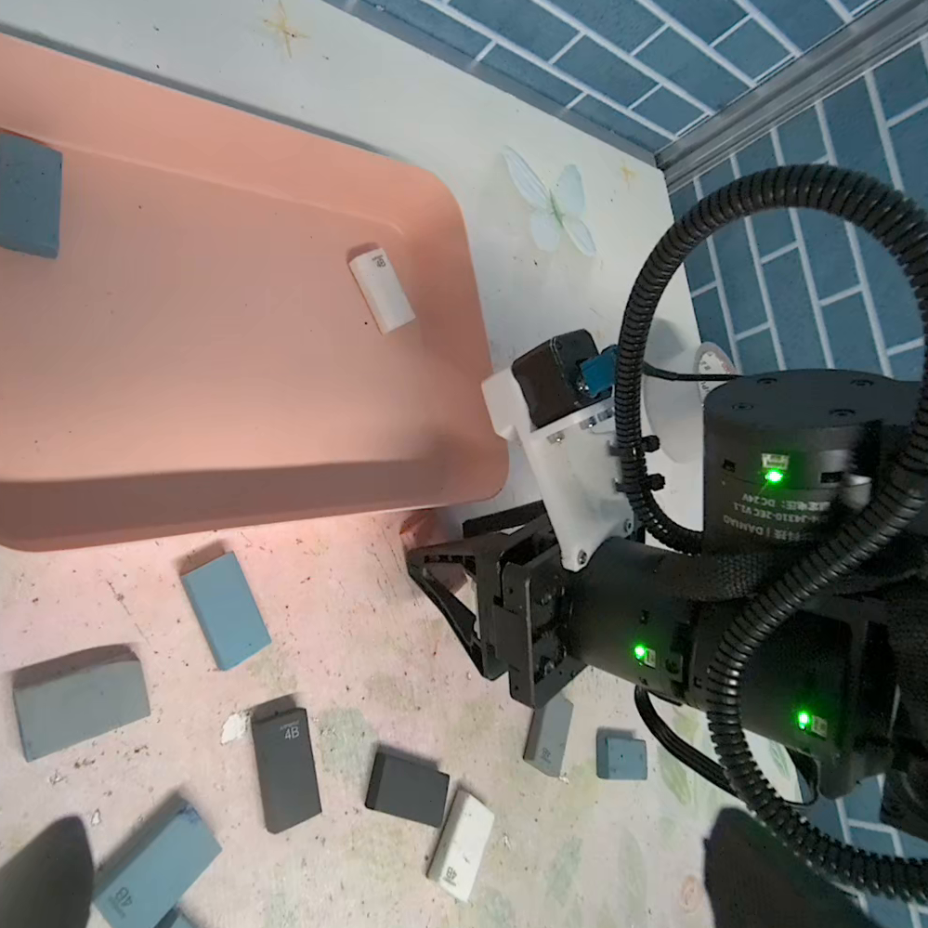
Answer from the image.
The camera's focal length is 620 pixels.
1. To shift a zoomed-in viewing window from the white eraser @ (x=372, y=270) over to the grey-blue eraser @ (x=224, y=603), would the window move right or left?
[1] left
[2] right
1
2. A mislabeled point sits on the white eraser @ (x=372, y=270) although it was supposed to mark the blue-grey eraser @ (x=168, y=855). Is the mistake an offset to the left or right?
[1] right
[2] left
1
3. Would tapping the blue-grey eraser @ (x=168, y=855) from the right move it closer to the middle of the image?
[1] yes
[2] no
2
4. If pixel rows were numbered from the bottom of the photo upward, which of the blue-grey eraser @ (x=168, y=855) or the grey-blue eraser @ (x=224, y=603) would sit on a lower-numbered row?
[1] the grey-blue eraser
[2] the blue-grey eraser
2
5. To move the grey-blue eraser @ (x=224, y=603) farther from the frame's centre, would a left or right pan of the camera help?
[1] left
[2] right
2
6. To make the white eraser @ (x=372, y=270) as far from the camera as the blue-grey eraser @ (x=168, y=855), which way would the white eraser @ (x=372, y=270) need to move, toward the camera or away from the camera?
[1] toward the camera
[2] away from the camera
1
